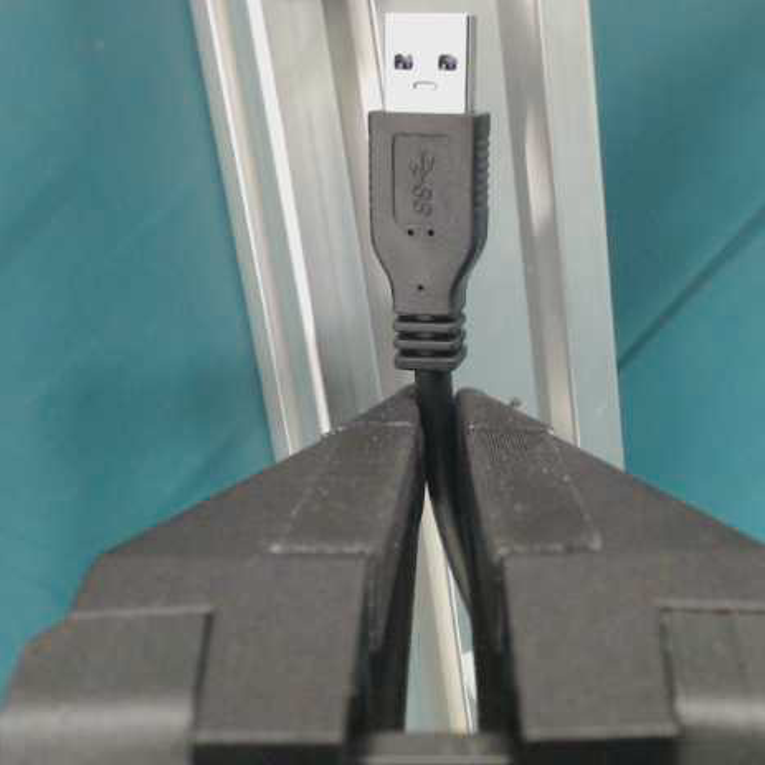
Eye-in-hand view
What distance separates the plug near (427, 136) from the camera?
14.2 cm

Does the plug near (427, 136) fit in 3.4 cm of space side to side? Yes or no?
yes

